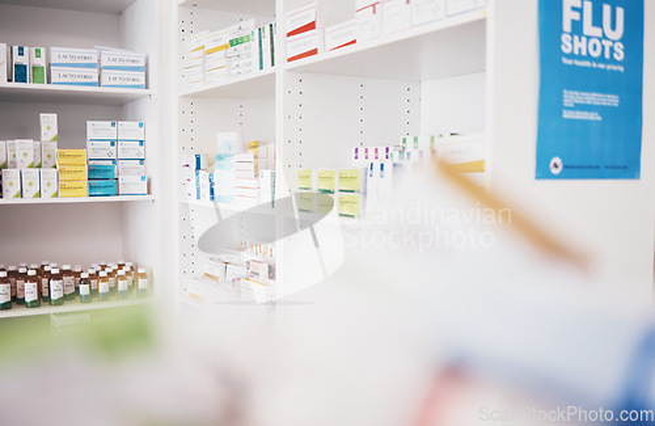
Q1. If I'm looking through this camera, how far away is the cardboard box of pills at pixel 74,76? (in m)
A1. Approximately 3.25 m

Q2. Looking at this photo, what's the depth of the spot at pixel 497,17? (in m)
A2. Approximately 2.01 m

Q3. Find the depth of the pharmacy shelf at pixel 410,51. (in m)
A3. Approximately 2.32 m

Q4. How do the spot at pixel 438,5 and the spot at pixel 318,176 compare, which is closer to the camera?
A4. The spot at pixel 438,5

